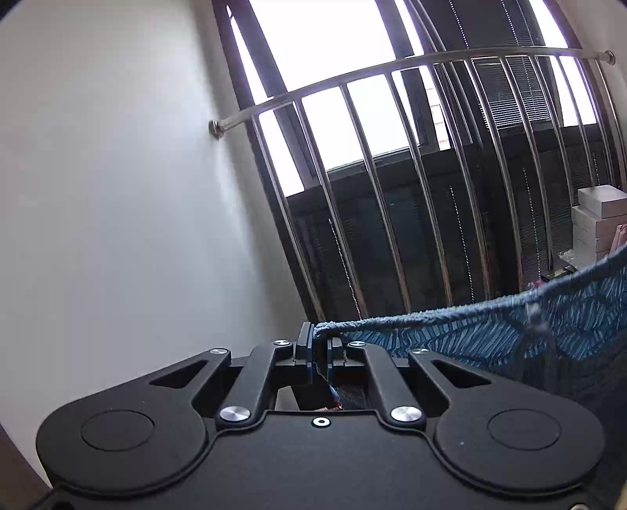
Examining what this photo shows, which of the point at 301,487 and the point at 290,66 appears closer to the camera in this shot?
the point at 301,487

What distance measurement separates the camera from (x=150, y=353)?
37.1 cm

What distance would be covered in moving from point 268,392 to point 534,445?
67mm

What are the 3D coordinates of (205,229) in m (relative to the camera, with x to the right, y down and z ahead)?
(-0.263, -0.065, 0.627)

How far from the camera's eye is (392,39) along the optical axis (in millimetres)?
949

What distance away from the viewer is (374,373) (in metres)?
0.079

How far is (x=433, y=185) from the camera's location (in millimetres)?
799

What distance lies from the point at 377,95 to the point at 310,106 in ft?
0.688

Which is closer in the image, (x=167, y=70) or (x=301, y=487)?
(x=301, y=487)

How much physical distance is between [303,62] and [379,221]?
2.519 feet

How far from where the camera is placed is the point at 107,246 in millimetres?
338

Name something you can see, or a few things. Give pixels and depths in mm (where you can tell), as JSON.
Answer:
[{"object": "blue patterned garment", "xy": [510, 330], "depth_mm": 131}, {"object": "steel window railing", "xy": [391, 67]}, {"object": "white wall", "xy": [118, 196], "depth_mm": 374}]

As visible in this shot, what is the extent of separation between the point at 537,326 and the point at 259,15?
4.579ft

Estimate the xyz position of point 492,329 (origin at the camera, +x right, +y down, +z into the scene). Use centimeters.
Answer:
(9.1, 3.8, 13.3)

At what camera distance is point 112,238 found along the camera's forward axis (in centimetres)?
35.2

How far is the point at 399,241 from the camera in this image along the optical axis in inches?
32.90

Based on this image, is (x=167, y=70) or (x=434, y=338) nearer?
(x=434, y=338)

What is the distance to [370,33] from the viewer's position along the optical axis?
3.114 ft
